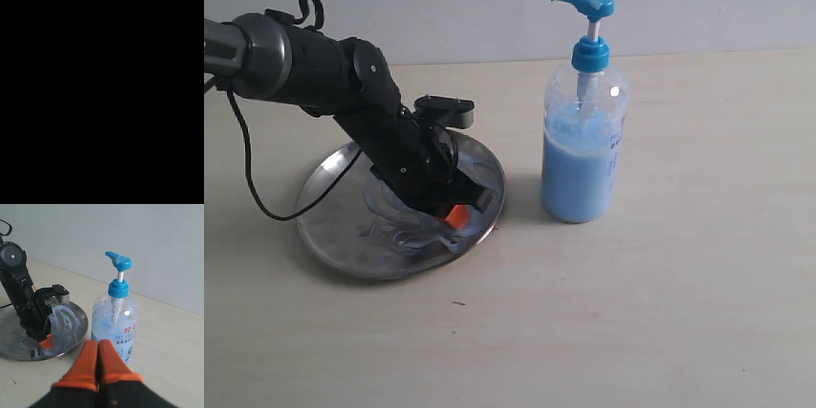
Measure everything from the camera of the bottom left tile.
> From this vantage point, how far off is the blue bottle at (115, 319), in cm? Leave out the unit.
37.4
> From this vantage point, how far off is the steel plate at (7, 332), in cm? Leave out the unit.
55.9
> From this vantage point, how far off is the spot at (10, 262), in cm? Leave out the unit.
37.4
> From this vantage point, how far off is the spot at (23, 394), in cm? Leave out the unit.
42.3
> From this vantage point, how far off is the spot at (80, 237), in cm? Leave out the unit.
77.0
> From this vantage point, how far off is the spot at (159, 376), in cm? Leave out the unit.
48.1
